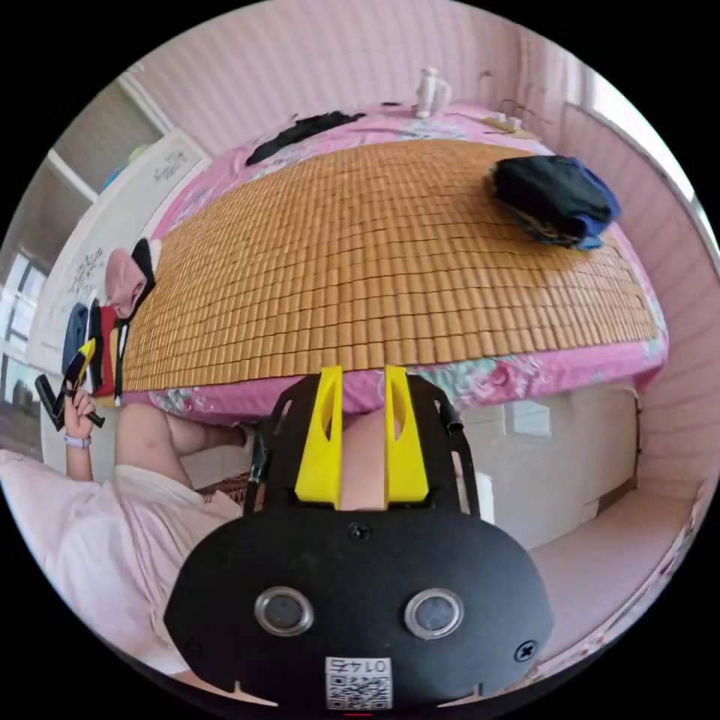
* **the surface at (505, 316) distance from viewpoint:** 35.4 centimeters
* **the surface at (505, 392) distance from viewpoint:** 34.6 centimeters
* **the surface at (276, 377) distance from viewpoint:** 42.9 centimeters
